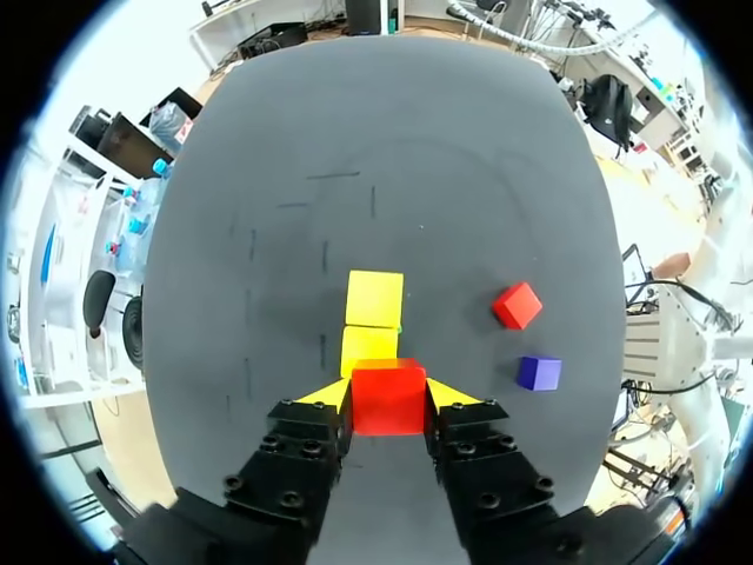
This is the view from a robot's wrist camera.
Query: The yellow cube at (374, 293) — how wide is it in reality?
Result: 3.0 cm.
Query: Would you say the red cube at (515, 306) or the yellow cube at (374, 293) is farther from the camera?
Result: The red cube.
